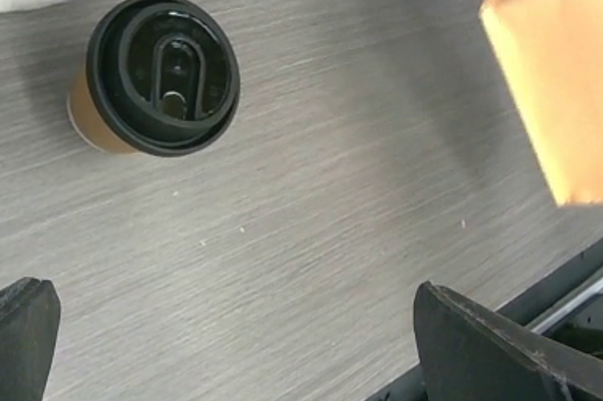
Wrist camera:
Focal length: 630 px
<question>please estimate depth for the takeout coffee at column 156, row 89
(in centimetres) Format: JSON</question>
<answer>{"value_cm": 32}</answer>
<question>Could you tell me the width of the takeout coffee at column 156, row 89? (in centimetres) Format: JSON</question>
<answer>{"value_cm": 8}</answer>
